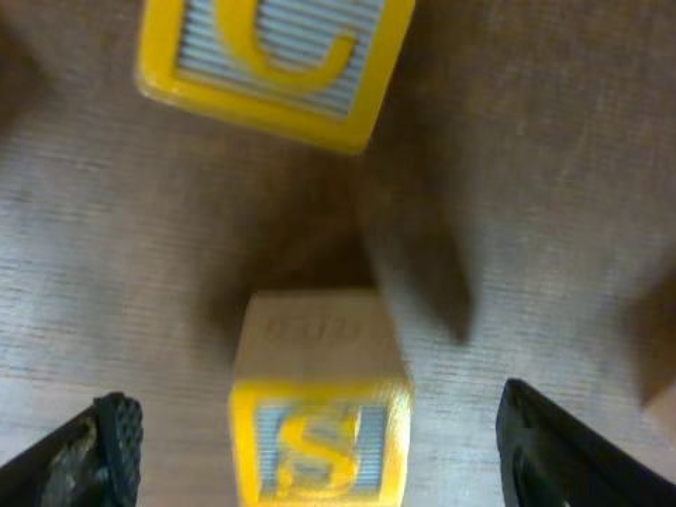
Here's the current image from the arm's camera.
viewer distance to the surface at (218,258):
10 cm
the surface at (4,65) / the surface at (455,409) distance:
13 cm
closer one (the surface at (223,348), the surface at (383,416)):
The surface at (383,416)
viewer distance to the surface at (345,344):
8 cm
